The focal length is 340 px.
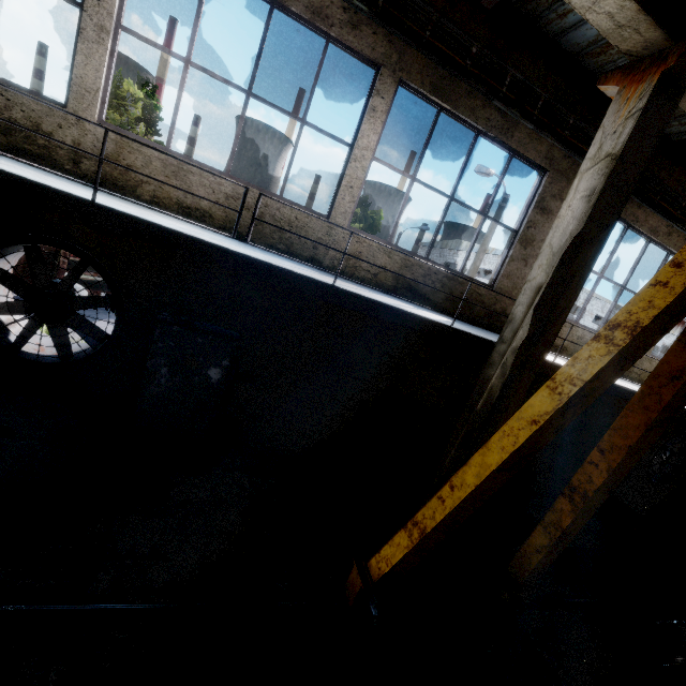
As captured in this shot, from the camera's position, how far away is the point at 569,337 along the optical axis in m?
8.87

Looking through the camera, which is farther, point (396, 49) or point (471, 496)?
point (396, 49)

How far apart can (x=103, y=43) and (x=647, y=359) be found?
14062 mm

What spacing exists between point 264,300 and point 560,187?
6755 mm

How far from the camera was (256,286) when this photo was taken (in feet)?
20.8

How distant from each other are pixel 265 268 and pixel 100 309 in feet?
39.7

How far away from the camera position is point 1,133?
4.77 meters

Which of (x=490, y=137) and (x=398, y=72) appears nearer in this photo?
(x=398, y=72)

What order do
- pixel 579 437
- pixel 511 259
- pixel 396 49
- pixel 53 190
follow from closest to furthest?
pixel 53 190
pixel 396 49
pixel 511 259
pixel 579 437

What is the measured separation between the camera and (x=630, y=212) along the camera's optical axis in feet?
26.7

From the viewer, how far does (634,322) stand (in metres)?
3.22

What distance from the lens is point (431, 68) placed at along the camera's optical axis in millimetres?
5984

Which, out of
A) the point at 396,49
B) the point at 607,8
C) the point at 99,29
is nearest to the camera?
the point at 607,8

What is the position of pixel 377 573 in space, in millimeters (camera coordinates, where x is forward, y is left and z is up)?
(4477, -455, -3015)

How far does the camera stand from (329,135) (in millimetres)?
5949

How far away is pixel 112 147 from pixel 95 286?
9.37 metres

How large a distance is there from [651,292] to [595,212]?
1.49 meters

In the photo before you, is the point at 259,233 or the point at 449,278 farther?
the point at 449,278

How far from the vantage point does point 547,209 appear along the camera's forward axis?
750 cm

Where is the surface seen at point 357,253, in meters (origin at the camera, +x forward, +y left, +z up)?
(6.67, -0.28, 1.74)

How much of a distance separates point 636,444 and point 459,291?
14.1 ft

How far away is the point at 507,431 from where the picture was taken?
3.81m

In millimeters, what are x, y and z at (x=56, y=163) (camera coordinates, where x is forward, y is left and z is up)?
(5027, 4203, 2632)
